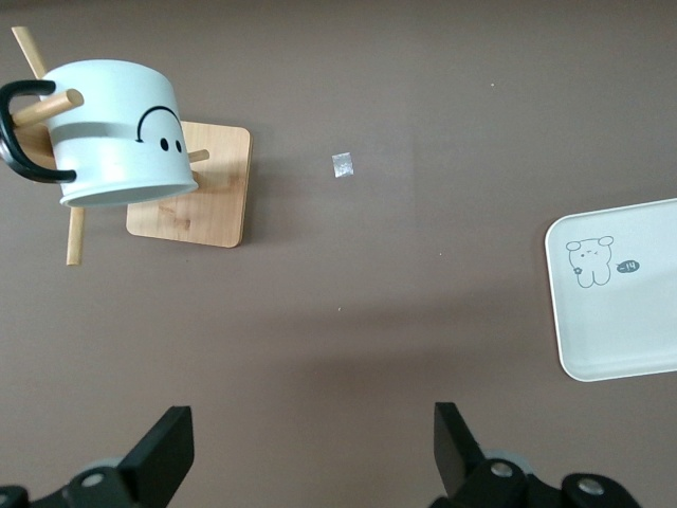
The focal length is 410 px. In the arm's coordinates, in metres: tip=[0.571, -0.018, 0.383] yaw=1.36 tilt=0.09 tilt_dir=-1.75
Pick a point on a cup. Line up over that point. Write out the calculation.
Cup: pixel (121, 153)
Where the gripper would land: (359, 278)
Offset right in the image ≈ -0.145 m
Offset up in the image ≈ 0.124 m
Image right, in the arm's axes = (cos(yaw), sin(yaw)) = (cos(1.36), sin(1.36)) = (0.209, 0.978)
Image up, in the arm's axes = (-sin(yaw), cos(yaw)) = (-0.978, 0.209)
Move = offset right × image right + offset up × image up = -0.145 × (0.209, 0.978) + 0.124 × (-0.978, 0.209) = (-0.152, -0.116) m
Goal = tip + move = (0.571, -0.018) + (-0.152, -0.116) = (0.419, -0.134) m
Length of the move = √((-0.152)² + (-0.116)²) = 0.191 m
Lined up already (within 0.02 m)? 0.191 ≥ 0.02, so no
